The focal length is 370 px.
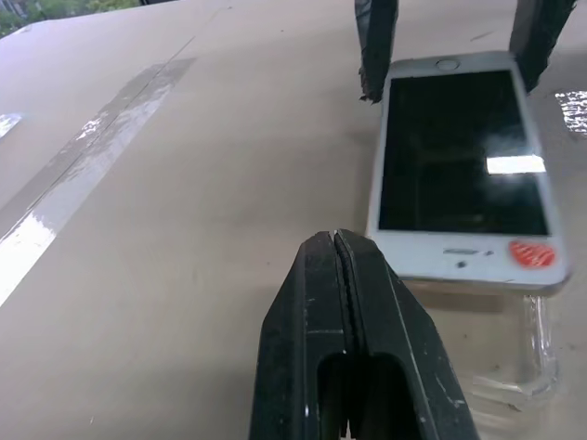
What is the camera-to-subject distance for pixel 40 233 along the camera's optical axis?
190mm

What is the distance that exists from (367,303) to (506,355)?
0.221 feet

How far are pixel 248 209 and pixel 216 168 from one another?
0.040 meters

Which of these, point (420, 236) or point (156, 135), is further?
point (156, 135)

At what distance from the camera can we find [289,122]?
0.212 m

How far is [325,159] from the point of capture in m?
0.183

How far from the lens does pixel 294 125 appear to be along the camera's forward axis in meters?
0.207

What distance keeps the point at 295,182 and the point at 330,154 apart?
0.025 metres

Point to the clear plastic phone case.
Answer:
[517, 369]

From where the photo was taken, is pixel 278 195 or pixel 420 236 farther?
pixel 278 195

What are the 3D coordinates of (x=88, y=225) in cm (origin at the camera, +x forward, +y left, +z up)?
(18.6, 10.4, -0.3)

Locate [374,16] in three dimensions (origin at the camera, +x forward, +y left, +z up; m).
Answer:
(0.157, -0.035, 0.088)

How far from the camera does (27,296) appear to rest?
15.9 cm

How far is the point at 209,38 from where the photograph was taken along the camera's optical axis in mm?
345

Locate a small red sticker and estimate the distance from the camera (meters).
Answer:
[531, 253], 0.105 meters

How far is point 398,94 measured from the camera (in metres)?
0.162

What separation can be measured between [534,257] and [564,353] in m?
0.028

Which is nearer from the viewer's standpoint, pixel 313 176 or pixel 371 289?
pixel 371 289

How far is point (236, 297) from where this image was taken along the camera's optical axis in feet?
0.447
